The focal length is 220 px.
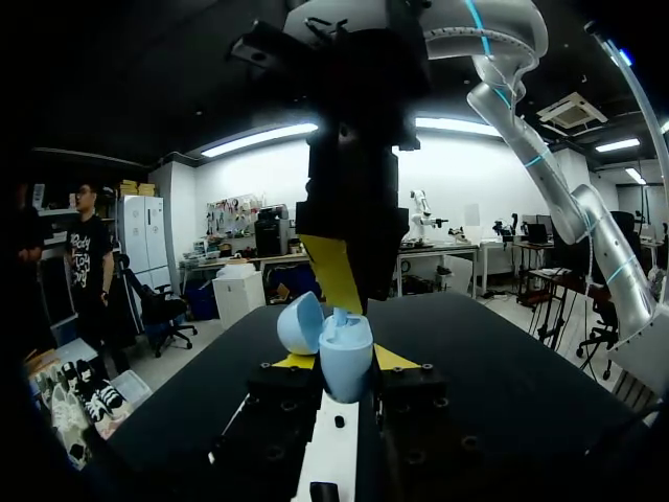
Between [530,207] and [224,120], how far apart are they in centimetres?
523.7

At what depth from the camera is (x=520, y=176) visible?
275.8cm

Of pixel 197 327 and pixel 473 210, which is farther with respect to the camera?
pixel 473 210

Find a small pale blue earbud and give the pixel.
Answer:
(341, 313)

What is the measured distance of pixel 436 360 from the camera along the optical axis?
12.91 inches

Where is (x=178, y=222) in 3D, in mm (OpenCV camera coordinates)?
(-2787, -669, 2744)

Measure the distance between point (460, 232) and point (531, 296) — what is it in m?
1.33

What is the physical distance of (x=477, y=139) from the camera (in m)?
2.78

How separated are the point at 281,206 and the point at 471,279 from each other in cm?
263.0

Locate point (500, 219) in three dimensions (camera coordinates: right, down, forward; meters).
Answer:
(2.363, -0.697, 2.837)

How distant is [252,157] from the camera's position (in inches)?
119.94

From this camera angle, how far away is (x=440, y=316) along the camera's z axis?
19.75 inches

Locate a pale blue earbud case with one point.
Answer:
[343,357]

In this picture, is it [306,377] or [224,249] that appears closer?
[306,377]

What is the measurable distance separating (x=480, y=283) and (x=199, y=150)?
4967 mm

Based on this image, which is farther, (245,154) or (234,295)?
(245,154)

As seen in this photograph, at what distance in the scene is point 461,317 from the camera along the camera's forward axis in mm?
477

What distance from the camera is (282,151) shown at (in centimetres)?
301.2

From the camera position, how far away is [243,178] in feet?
10.13
